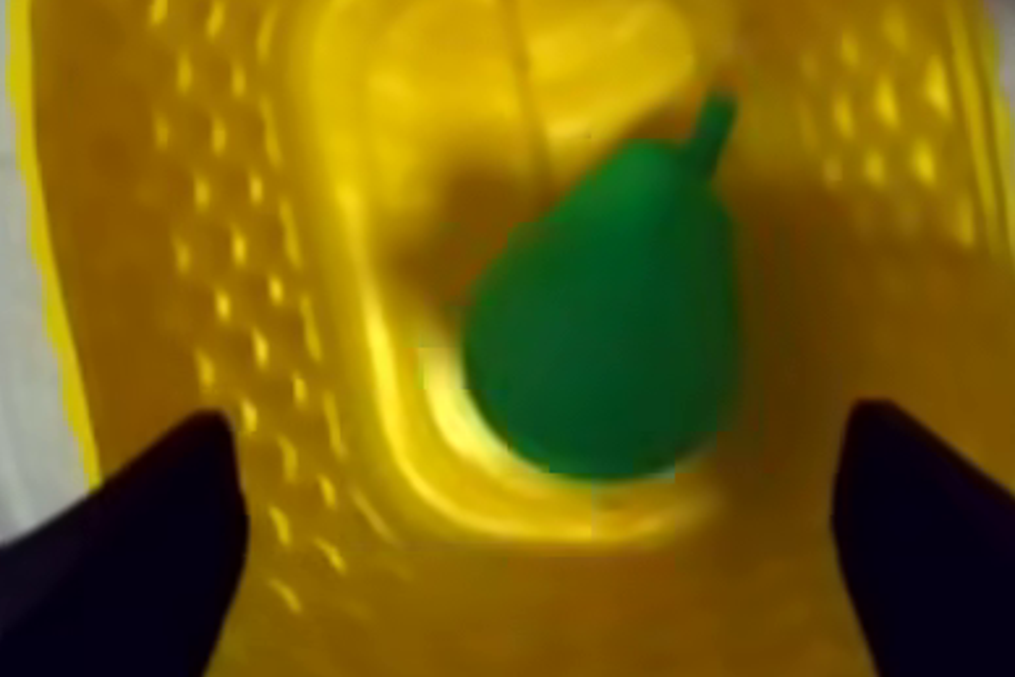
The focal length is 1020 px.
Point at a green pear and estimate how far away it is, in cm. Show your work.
Position in the image: (605, 309)
Edge pixels: (596, 162), (600, 481)
Size in pixels = sqrt((600 - 596)**2 + (481 - 162)**2) = 319 px
Physical size ~ 8.3 cm
Depth = focal length * physical size / size in pixels = 1020 * 8.3 / 319 = 26.5 cm
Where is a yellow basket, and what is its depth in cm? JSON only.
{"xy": [168, 113], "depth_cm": 21.8}
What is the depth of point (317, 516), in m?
0.245
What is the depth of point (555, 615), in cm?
24.7
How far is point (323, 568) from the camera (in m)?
0.237
